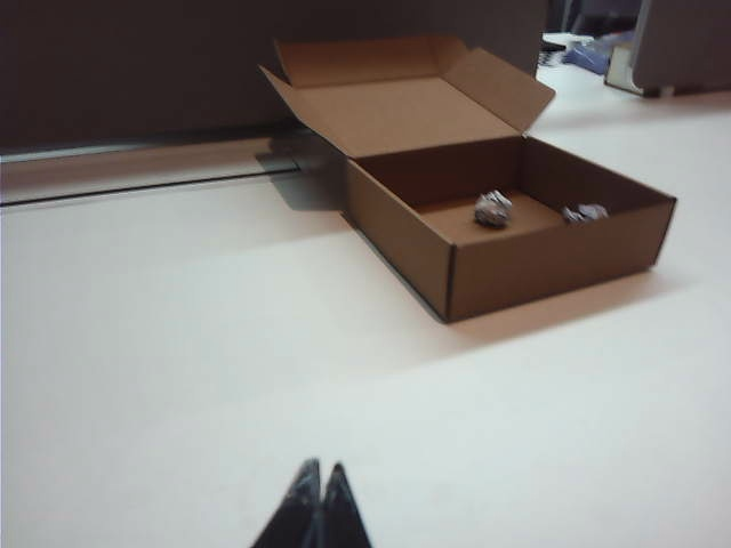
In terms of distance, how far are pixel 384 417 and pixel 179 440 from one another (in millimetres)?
112

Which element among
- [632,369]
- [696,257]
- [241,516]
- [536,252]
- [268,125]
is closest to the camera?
[241,516]

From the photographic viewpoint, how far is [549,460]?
27.2 cm

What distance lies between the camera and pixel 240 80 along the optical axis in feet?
2.17

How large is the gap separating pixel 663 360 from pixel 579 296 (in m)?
0.08

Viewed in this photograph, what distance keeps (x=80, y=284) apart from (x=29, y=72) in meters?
0.32

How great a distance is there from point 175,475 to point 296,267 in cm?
20.3

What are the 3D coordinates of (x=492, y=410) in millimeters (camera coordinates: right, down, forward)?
(68, 78, 301)

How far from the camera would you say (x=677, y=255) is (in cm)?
45.8

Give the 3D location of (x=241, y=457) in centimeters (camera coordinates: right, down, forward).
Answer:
(-7.0, 9.5, 27.2)

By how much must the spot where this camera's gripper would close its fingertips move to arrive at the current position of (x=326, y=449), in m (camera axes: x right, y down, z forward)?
(-0.017, 0.055, 0.181)

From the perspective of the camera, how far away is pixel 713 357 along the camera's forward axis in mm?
343

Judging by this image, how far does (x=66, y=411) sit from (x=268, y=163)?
399mm

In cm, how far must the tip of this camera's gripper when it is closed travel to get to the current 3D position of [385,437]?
19.6

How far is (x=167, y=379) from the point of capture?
0.32 metres

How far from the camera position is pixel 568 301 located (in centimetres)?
39.4

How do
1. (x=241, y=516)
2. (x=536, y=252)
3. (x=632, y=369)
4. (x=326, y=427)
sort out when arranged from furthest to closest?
(x=536, y=252), (x=632, y=369), (x=326, y=427), (x=241, y=516)

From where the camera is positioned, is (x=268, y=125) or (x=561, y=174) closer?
(x=561, y=174)

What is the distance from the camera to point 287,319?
0.37 metres

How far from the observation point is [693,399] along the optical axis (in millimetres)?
311

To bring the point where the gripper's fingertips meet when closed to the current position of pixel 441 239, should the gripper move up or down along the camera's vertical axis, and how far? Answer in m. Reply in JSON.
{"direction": "up", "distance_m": 0.062}

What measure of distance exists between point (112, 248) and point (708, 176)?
65.2cm

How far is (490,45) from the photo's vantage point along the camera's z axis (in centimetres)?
75.9

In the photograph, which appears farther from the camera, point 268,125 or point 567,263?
point 268,125

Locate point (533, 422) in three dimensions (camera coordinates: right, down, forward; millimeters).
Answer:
(89, 83, 293)

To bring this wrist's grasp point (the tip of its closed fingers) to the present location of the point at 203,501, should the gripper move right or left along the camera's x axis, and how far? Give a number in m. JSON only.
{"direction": "left", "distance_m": 0.073}

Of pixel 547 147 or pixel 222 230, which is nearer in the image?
pixel 222 230
